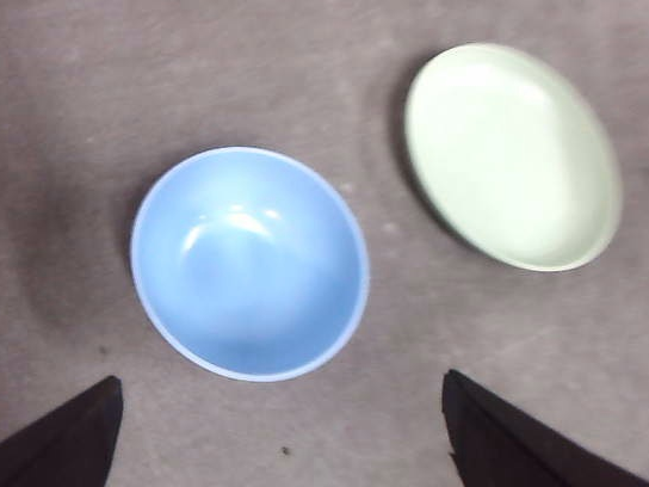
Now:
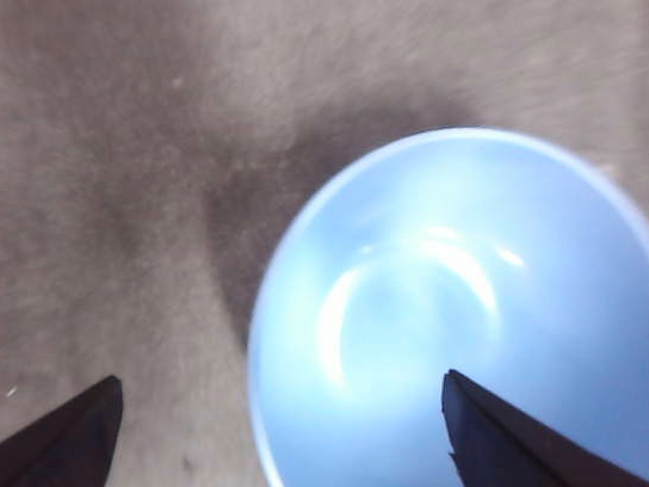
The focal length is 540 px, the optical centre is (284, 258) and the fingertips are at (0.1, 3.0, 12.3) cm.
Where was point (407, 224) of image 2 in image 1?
[217, 204]
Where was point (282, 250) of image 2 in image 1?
[139, 218]
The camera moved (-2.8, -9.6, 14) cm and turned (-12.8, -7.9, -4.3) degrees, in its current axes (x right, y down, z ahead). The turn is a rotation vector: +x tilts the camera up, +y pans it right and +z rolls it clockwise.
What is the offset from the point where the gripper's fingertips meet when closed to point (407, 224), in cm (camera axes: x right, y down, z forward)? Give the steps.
Same point in image 1: (217, 204)
Lens distortion: small
With the camera's turn undone = (217, 204) rotated by (12.8, 7.9, 4.3) degrees = (300, 76)
Parallax in y = 76 - 224 = -148 px
Pixels from centre = 76 - 258 = -182 px
Depth = (focal length * move down - pixels from centre * move ahead) / parallax = (540 * (-9.6) - (-182) * 14) / (-148) = (-5184 - (-2548)) / (-148) = -2636 / (-148) = 17.8 cm
Right of the camera = (x - centre x) * depth / focal length = (407 - 284) * 17.8 / 540 = 4.1 cm
Down from the camera = (y - centre y) * depth / focal length = (224 - 258) * 17.8 / 540 = -1.1 cm
From the fingertips = (right, down, depth) - fingertips = (4.1, -1.1, 17.8) - (0.1, 3.0, 12.3) = (4.0, -4.1, 5.5) cm
Would closing now pinch that exact spot? no
